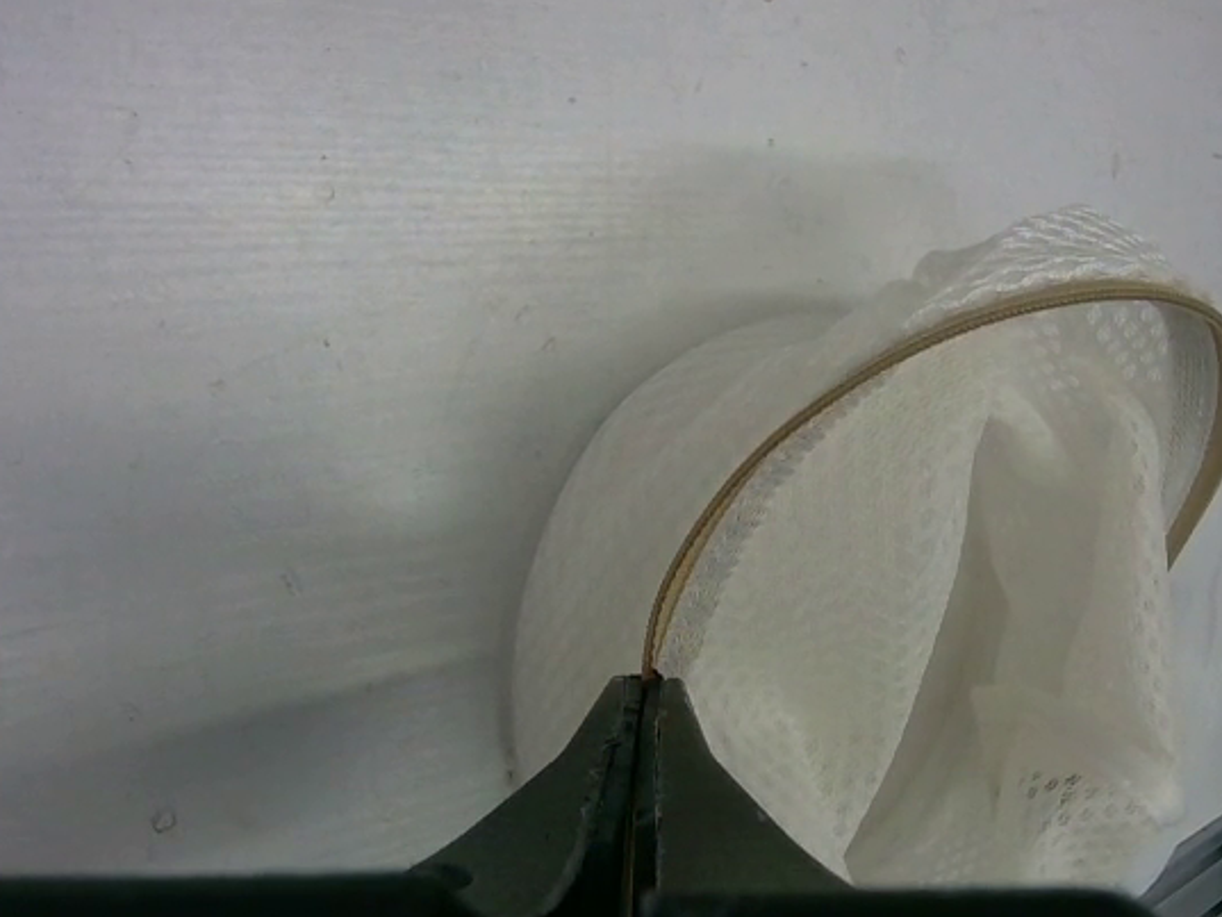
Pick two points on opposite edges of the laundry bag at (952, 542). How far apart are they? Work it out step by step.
Physical span ≈ 12.7 cm
Edge pixels: (569, 480), (1166, 578)
Span in pixels = √((1166 − 569)² + (578 − 480)²) = 605 px
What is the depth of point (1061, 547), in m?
0.194
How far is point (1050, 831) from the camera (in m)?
0.193
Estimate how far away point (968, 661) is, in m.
0.212
